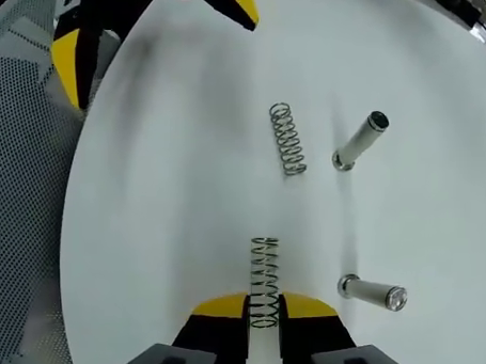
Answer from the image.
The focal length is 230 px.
As the camera sees it, on which side, right or left, is the upright metal pin free to be touched without a sideways swipe also catching the spring?
Right.
For the upright metal pin to come late in a sideways sweep across the picture, which side should the sweep start on, left or right?
Left.
